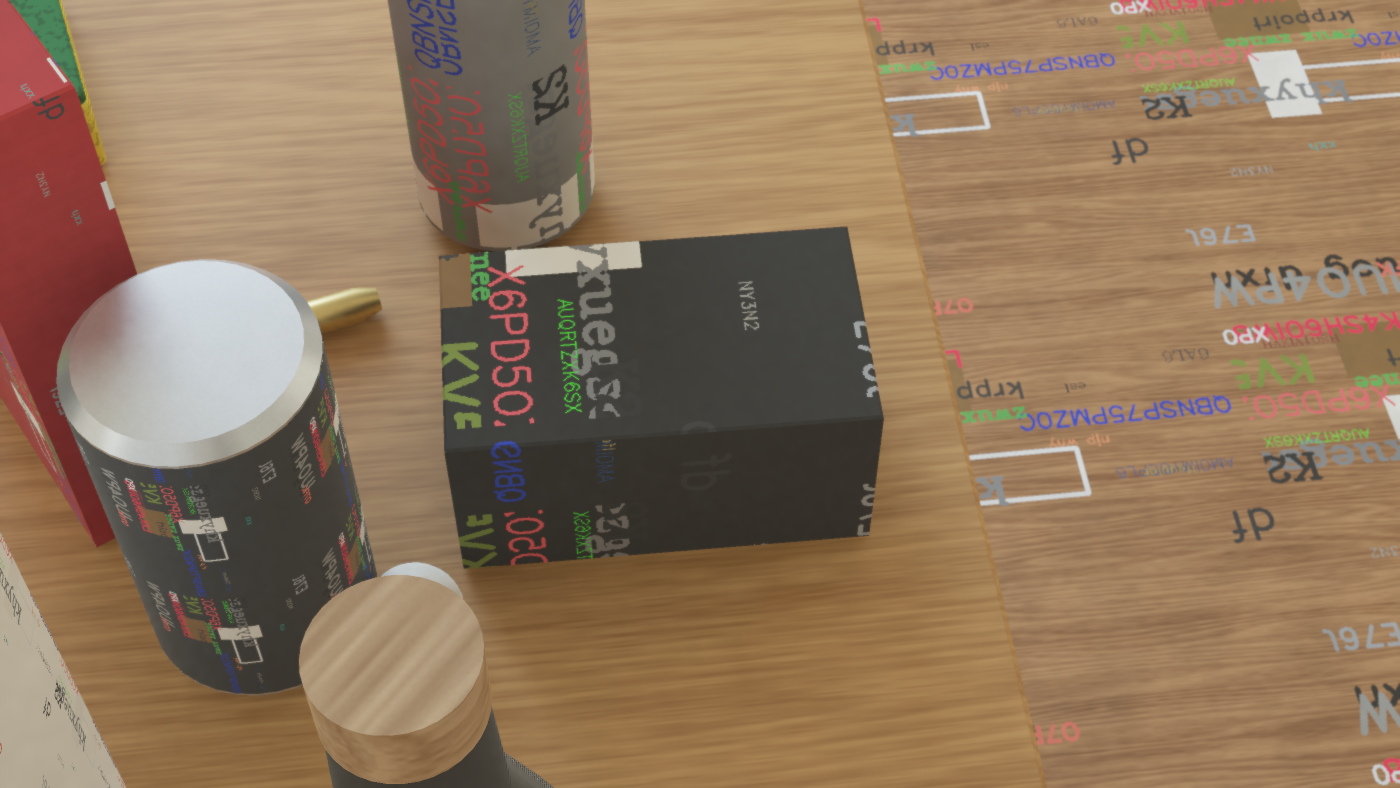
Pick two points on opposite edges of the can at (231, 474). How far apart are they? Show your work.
Physical size ≈ 6.4 cm
Edges: (111, 524), (343, 429)
Size in pixels = √((343 - 111)² + (524 - 429)²) = 251 px
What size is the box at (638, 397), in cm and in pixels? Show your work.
Physical size ≈ 12.3 cm
Edges: (443, 412), (876, 381)
Size in pixels = √((876 - 443)² + (412 - 381)²) = 434 px
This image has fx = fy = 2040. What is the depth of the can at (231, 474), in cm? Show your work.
Depth = focal length × physical size / size in pixels = 2040 × 6.4 / 251 = 52.0 cm
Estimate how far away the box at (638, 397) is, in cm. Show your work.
Depth = focal length × physical size / size in pixels = 2040 × 12.3 / 434 = 57.8 cm
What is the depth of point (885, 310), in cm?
67.5
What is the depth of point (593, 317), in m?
0.593
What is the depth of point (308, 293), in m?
0.679
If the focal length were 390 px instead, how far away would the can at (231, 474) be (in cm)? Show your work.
Depth = focal length × physical size / size in pixels = 390 × 6.4 / 251 = 9.9 cm
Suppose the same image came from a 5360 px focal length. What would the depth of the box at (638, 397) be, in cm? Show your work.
Depth = focal length × physical size / size in pixels = 5360 × 12.3 / 434 = 151.9 cm
